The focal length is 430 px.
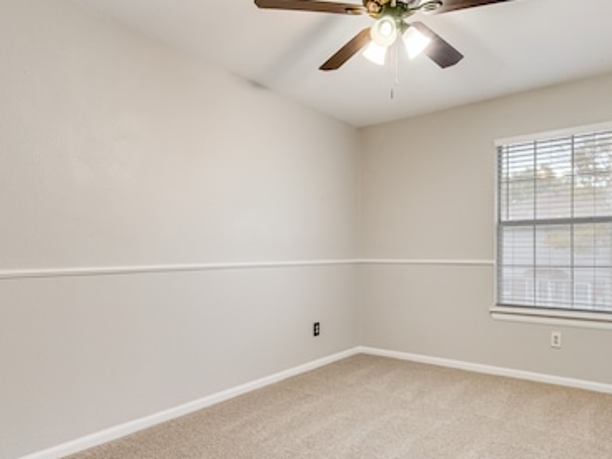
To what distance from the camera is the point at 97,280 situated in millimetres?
2444

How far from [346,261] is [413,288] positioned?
2.30ft

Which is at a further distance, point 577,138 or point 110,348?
point 577,138

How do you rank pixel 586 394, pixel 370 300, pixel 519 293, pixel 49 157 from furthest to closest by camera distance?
1. pixel 370 300
2. pixel 519 293
3. pixel 586 394
4. pixel 49 157

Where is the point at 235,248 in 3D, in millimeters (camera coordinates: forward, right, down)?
(3213, -505, 153)

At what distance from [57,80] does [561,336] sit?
12.0 feet

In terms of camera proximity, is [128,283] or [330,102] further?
[330,102]

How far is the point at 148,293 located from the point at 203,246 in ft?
1.64

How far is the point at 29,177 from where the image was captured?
7.27 ft

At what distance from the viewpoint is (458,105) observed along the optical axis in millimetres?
3747

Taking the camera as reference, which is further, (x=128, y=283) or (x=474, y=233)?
(x=474, y=233)

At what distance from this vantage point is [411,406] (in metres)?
2.77

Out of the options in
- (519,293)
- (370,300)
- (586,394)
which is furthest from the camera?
(370,300)

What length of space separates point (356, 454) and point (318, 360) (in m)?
1.71

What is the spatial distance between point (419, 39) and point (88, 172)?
1.85m

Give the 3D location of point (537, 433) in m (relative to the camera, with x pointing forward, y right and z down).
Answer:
(2.30, 1.33, 1.17)

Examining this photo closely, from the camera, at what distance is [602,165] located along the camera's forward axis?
304cm

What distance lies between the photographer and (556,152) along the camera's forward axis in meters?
3.25

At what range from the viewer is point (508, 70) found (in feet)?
9.79

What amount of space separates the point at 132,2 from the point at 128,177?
0.91m

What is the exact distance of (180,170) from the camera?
2.88m

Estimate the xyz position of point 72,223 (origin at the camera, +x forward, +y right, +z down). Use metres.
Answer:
(2.36, -1.21, -0.02)

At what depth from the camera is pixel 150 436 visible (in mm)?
2446
